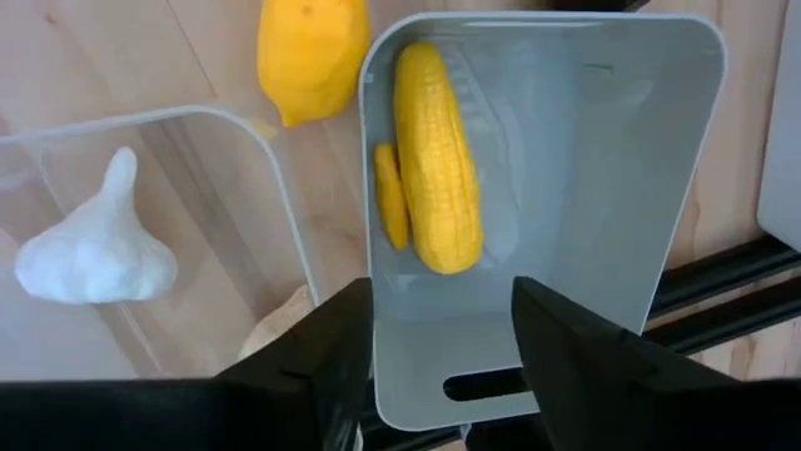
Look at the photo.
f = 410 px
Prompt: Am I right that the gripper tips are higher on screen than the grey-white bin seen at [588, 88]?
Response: No

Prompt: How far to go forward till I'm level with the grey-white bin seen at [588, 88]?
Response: About 13.2 cm

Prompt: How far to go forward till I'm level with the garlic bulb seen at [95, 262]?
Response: About 5.9 cm

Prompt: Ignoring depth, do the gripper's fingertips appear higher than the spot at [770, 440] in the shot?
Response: Yes

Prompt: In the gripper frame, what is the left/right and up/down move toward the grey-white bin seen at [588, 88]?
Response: Right 8.8 cm; up 5.0 cm

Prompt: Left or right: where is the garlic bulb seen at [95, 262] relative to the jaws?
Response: Left

